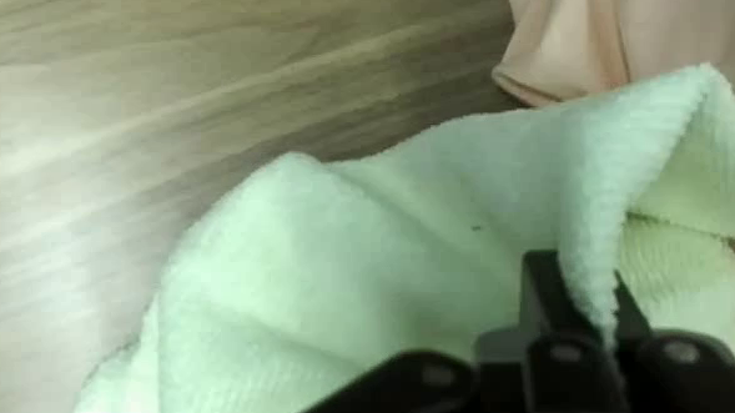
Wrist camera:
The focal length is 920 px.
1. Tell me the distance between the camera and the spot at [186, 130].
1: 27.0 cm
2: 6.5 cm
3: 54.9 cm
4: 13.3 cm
1
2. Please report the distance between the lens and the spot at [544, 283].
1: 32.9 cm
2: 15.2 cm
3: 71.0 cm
2
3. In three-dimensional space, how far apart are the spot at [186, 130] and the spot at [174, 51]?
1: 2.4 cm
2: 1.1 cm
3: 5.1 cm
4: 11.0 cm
1
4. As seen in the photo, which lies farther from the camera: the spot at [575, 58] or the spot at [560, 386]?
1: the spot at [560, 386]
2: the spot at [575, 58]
2
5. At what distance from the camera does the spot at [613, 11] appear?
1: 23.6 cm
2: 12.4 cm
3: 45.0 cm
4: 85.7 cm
1
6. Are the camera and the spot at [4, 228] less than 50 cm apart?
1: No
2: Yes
2
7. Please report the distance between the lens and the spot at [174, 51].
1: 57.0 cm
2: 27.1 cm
2
